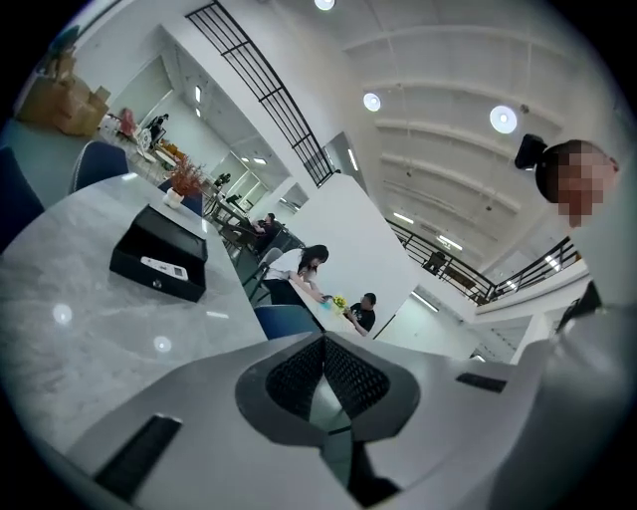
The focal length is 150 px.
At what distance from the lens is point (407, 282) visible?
2445 mm

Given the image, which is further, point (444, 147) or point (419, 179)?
point (419, 179)

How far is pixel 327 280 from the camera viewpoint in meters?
3.026

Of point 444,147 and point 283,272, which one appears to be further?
point 444,147

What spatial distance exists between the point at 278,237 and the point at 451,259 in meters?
4.650

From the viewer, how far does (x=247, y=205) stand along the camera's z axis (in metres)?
6.302

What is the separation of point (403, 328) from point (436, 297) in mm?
1350

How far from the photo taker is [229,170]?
5.420m

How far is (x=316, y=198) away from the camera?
4141mm

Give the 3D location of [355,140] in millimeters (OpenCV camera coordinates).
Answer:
(1167, -3859, 4236)

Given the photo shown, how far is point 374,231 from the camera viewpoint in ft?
9.943

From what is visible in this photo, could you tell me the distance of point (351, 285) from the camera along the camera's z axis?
9.216 ft

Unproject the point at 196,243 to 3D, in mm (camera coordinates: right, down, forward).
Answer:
(-421, -43, 424)

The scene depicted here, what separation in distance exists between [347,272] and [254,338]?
8.678 feet

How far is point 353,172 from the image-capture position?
5482mm

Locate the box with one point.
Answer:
(149, 249)

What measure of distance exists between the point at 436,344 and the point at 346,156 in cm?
673.4

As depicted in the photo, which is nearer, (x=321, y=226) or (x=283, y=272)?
(x=283, y=272)
